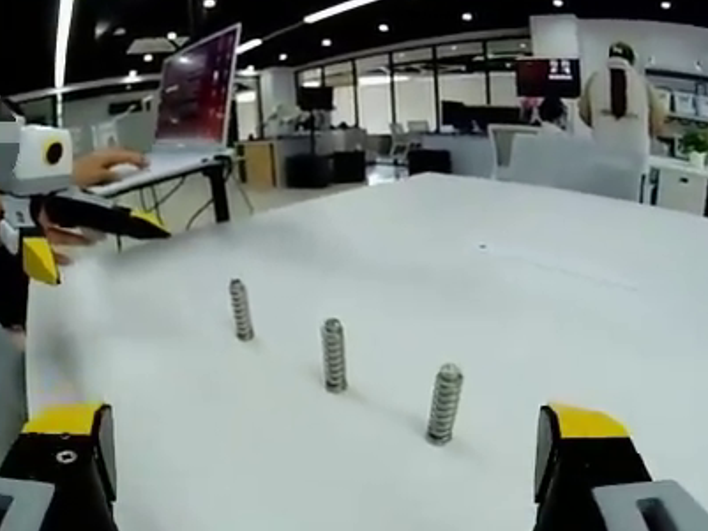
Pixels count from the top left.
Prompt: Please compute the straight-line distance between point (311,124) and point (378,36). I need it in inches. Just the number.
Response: 81.6

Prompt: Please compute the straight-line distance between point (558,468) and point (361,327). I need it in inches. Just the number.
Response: 10.6

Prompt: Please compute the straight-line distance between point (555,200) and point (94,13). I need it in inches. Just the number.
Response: 195.4

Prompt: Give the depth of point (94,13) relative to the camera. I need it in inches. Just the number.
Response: 113.1

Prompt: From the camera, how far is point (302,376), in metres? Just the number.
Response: 0.290

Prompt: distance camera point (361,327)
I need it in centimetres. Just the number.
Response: 36.0

